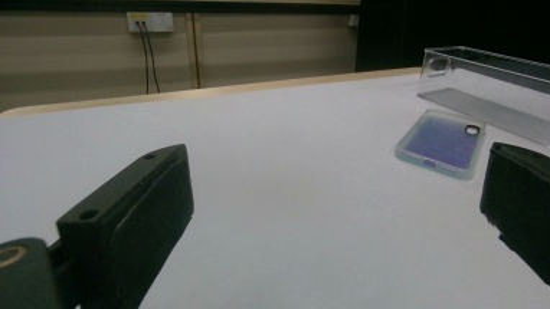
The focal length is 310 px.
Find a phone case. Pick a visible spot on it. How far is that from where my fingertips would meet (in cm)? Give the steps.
Where the fingertips would meet: pixel (332, 157), depth: about 11.4 cm
Phone case: pixel (438, 147), depth: about 34.3 cm
Forward = object depth - fingertip depth = 34.3 - 11.4 = 22.9 cm
Right of the fingertips: about 13.7 cm
Down from the fingertips: about 0.4 cm
Total distance = sqrt(forward^2 + right^2 + down^2) = sqrt(22.9^2 + 13.7^2 + 0.4^2) = 26.7 cm
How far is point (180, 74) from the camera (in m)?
1.449
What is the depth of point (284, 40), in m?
1.677
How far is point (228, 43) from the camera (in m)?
1.518
